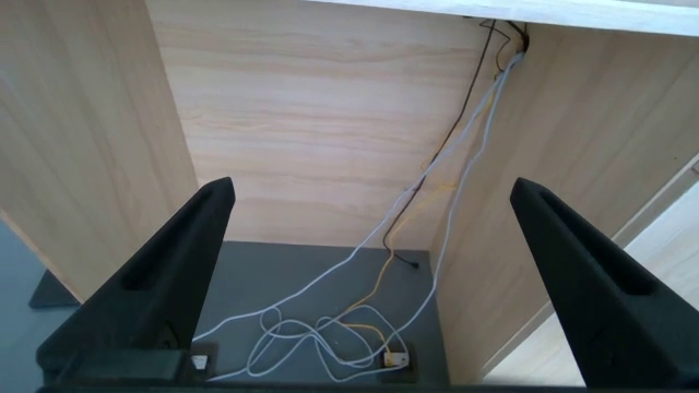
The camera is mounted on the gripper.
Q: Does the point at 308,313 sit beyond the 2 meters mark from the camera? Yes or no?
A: no
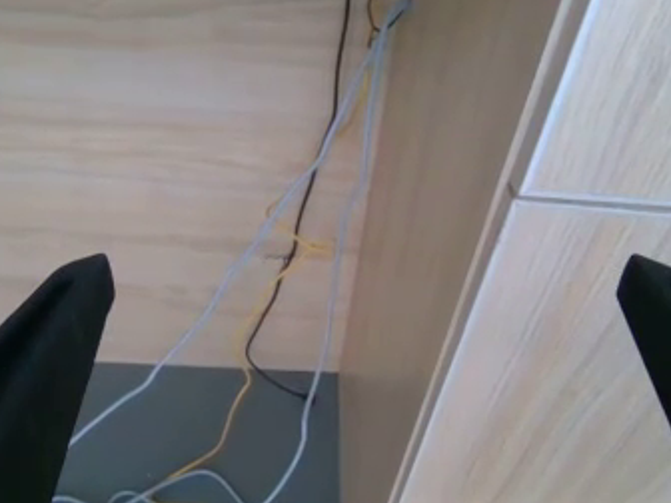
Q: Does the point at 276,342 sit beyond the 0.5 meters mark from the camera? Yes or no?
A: yes
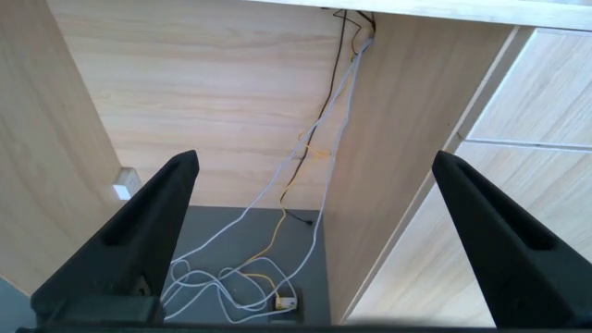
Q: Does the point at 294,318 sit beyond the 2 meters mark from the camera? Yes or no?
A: no
